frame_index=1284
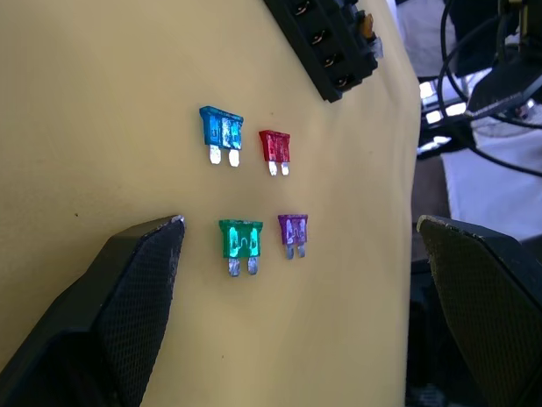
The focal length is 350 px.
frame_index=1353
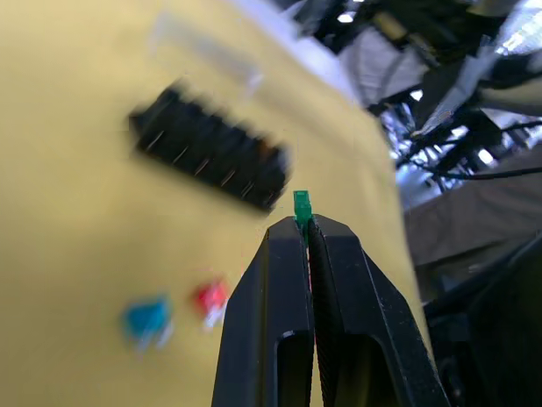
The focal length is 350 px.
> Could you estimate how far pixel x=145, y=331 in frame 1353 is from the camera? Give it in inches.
5.6 inches.
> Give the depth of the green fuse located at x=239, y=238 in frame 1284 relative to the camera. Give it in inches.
4.7 inches.
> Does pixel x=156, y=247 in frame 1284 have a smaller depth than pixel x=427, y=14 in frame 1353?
Yes.
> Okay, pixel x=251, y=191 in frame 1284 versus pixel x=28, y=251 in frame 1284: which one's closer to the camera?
Pixel x=28, y=251 in frame 1284.
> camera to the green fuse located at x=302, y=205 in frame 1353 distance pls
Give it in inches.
3.9 inches.
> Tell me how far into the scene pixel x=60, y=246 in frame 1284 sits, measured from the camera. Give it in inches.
3.0 inches.
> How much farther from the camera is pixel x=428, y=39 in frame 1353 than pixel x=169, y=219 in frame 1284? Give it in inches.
4.3 inches.
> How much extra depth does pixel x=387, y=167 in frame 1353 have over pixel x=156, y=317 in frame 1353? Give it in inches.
12.6 inches.
